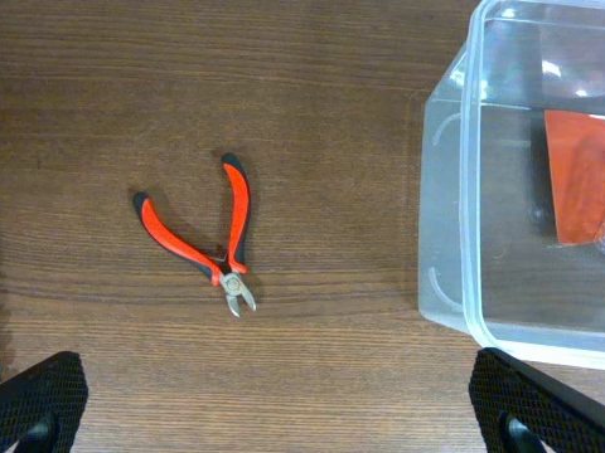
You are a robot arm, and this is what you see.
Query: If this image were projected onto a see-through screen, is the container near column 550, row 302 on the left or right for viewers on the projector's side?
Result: right
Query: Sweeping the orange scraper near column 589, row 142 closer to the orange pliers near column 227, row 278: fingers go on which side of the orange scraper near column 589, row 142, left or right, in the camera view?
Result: right
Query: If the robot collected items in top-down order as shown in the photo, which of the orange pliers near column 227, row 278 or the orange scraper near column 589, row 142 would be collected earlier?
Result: the orange scraper
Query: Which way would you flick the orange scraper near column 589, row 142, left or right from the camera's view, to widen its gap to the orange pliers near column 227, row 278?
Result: right
